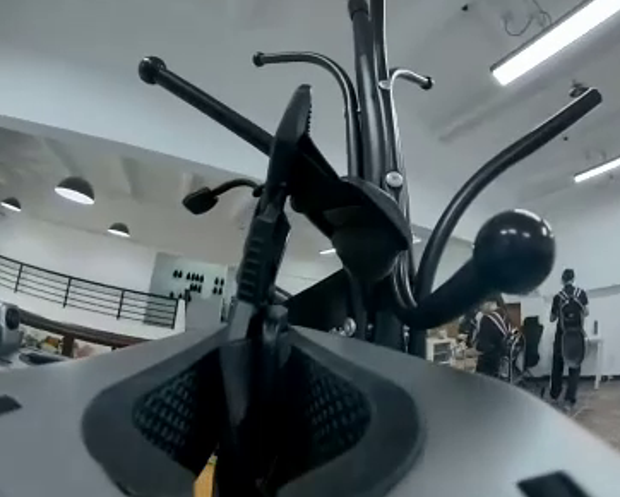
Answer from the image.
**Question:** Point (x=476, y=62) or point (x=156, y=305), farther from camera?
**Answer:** Point (x=156, y=305)

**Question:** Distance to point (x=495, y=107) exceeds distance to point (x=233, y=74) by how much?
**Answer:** 0.69 m

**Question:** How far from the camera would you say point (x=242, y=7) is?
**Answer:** 1.65 m

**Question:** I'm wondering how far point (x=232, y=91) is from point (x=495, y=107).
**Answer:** 2.93 m

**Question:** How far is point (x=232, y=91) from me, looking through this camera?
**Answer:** 1.76 m

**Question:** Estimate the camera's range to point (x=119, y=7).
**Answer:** 1.30 m

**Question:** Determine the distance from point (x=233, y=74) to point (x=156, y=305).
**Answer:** 5.86 m

